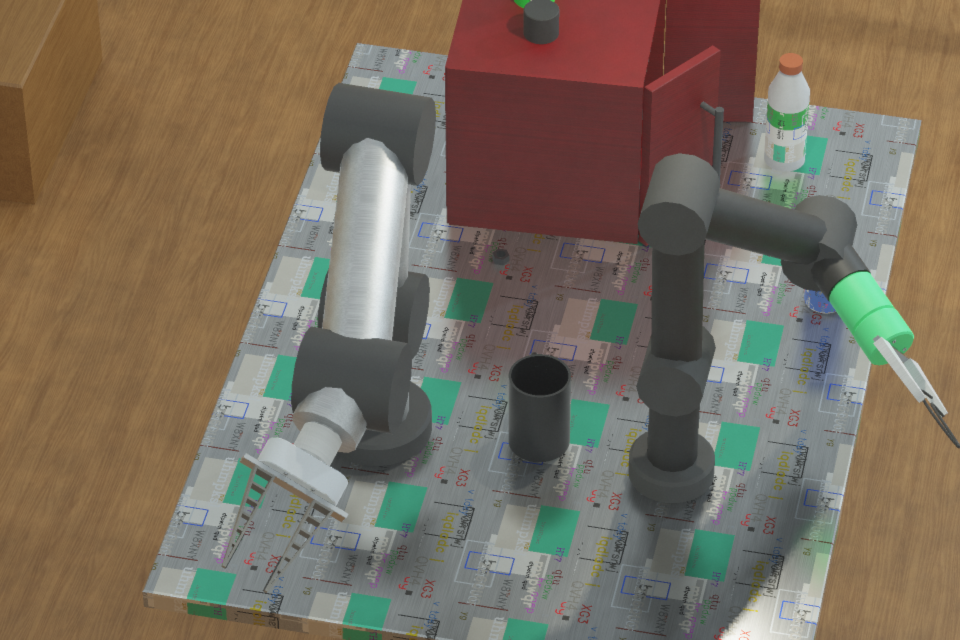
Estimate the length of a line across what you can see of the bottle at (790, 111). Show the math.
Real size ≈ 5.2 cm
Edge pixels: (767, 110), (807, 113)
Size in pixels = √((807 − 767)² + (113 − 110)²) = 40 px
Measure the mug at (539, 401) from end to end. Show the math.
Real size ≈ 12.9 cm
Edge pixels: (539, 354), (539, 461)
Size in pixels = 461 − 354 = 107 px
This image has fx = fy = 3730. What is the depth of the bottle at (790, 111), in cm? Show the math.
Distance from the camera = focal length × real size / size in pixels = 3730 × 5.2 / 40 = 484.9 cm
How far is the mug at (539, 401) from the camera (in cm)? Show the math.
Distance from the camera = focal length × real size / size in pixels = 3730 × 12.9 / 107 = 449.7 cm
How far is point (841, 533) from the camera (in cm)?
529.9
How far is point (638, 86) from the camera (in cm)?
462.7
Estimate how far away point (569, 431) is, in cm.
451.7
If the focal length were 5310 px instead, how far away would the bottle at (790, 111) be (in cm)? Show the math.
Distance from the camera = focal length × real size / size in pixels = 5310 × 5.2 / 40 = 690.3 cm
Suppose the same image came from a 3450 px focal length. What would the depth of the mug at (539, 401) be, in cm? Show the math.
Distance from the camera = focal length × real size / size in pixels = 3450 × 12.9 / 107 = 415.9 cm
